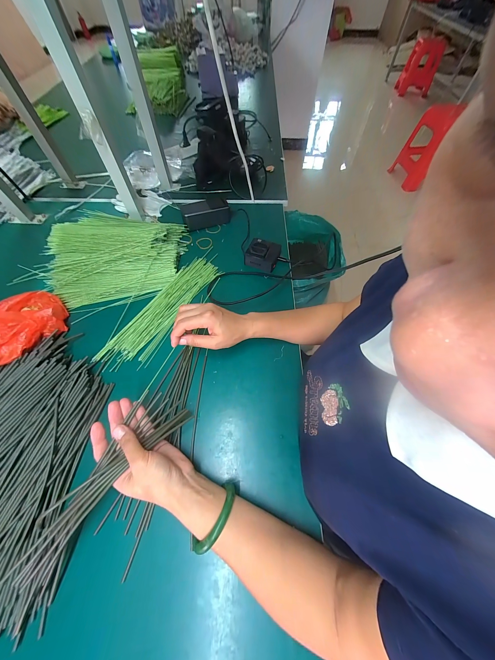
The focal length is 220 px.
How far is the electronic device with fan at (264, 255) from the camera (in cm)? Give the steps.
Endpoints: (246, 249), (277, 260)
True size ≈ 8.4 cm
Apparent size = sqrt((277 - 246)^2 + (260 - 249)^2) = 33 px
Depth = focal length * true size / apparent size = 220 * 8.4 / 33 = 56.0 cm
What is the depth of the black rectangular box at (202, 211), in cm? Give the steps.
Endpoints: (183, 219), (230, 207)
True size ≈ 13.7 cm
Apparent size = sqrt((230 - 183)^2 + (219 - 207)^2) = 49 px
Depth = focal length * true size / apparent size = 220 * 13.7 / 49 = 61.5 cm
